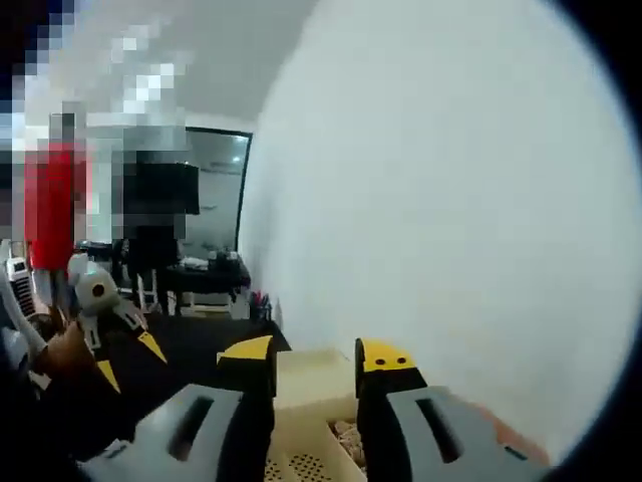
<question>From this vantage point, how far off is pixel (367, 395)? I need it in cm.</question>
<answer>That's 6.5cm.</answer>
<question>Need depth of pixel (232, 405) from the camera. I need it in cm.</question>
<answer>4.5cm or so.</answer>
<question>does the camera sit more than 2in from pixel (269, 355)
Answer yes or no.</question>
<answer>yes</answer>
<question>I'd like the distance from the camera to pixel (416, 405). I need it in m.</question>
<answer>I'd say 0.051m.</answer>
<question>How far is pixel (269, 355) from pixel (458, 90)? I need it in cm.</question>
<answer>The distance is about 19.1cm.</answer>
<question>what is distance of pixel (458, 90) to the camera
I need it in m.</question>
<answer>About 0.092m from the camera.</answer>
